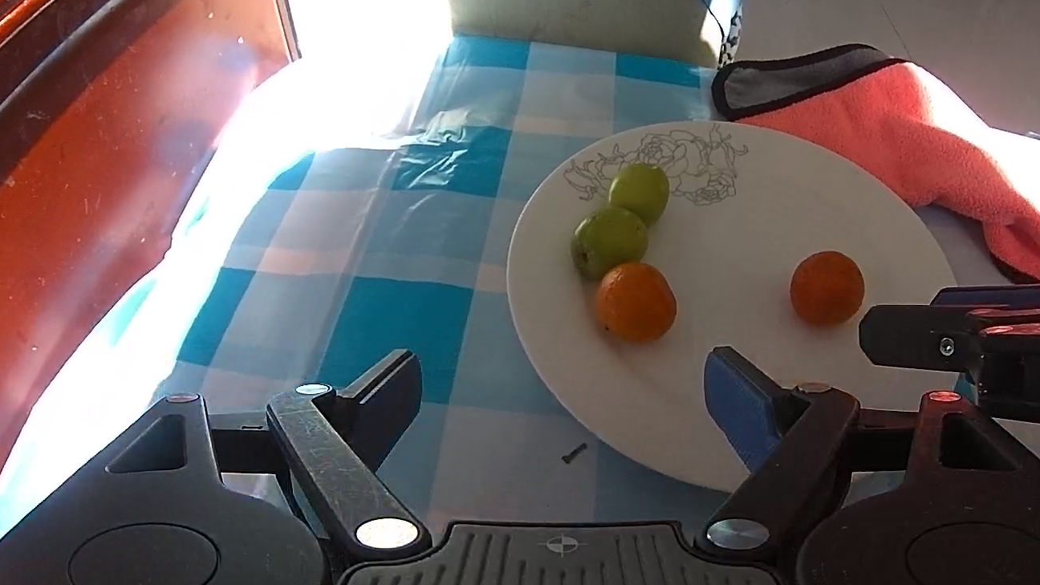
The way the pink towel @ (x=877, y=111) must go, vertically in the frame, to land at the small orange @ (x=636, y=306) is down.
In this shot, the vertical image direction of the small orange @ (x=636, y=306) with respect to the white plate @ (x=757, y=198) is down.
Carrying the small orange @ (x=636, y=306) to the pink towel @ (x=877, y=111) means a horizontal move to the right in the frame.
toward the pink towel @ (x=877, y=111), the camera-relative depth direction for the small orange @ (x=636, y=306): farther
